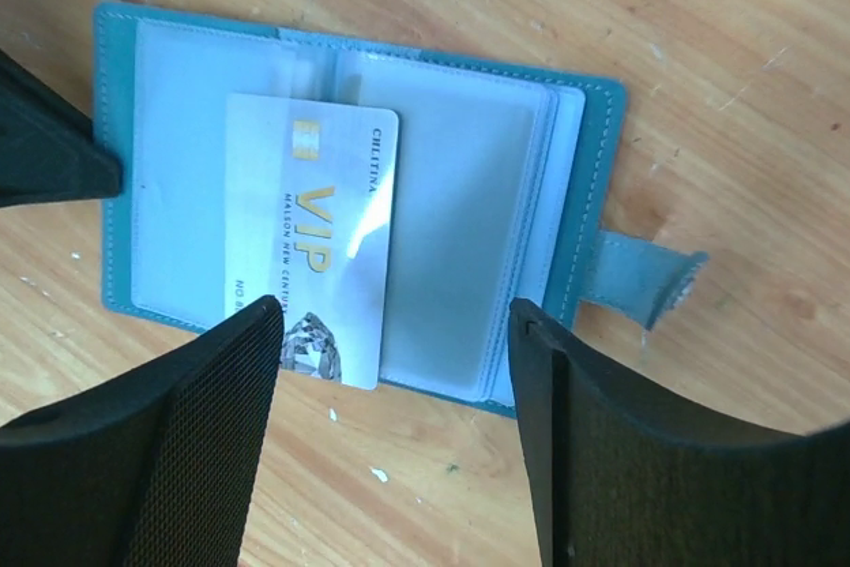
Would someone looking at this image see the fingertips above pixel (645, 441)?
yep
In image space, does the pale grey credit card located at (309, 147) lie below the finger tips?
nope
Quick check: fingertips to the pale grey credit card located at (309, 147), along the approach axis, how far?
around 4.9 cm
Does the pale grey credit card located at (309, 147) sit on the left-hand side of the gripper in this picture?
yep
